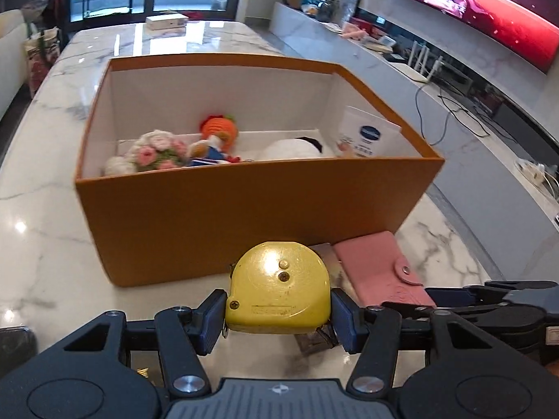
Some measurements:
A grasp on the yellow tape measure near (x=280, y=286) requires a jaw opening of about 4.9 cm.
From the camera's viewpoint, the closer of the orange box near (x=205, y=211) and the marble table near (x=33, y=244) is the orange box.
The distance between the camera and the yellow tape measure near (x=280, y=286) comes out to 14.3 cm.
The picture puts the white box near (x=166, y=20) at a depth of 71.1 cm.
